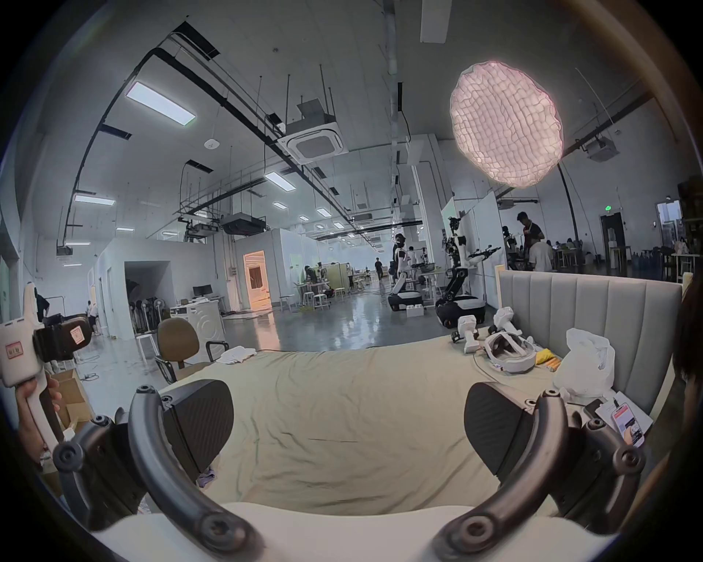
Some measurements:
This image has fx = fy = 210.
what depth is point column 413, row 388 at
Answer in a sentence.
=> Point column 413, row 388 sits about 0.72 m away.
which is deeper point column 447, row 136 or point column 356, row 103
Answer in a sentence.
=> Point column 447, row 136 is deeper.
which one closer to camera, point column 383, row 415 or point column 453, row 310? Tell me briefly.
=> Closer: point column 383, row 415
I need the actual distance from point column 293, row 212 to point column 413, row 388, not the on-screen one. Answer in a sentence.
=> That's roughly 8.46 m.
